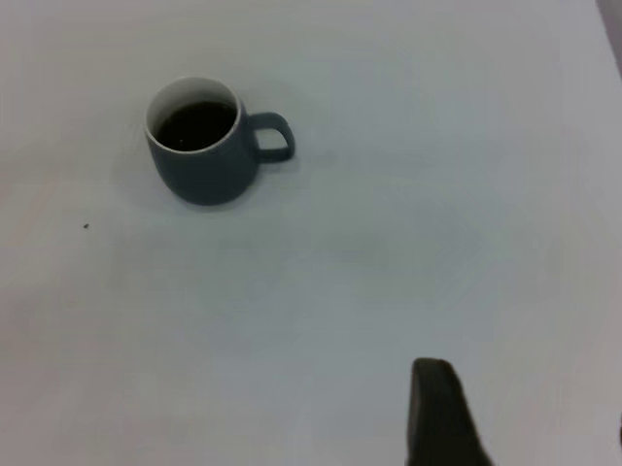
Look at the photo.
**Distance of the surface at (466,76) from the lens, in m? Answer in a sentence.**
The range from the camera to the surface at (466,76) is 0.586 m.

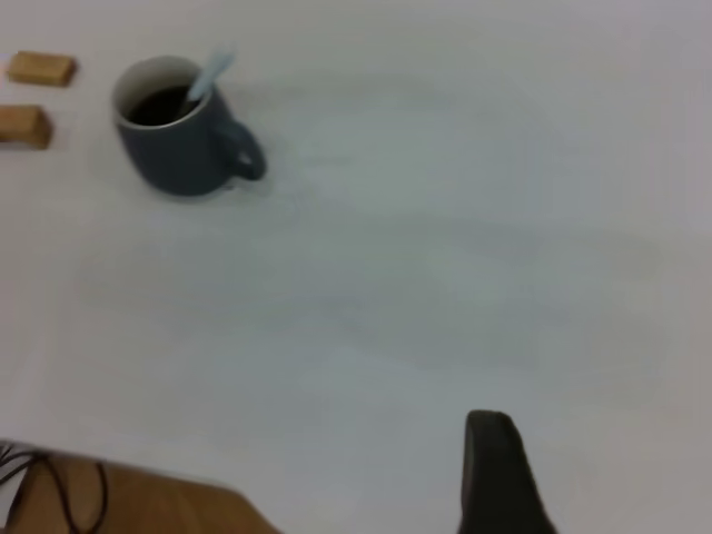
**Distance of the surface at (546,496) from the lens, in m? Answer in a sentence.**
The range from the camera to the surface at (546,496) is 0.441 m.

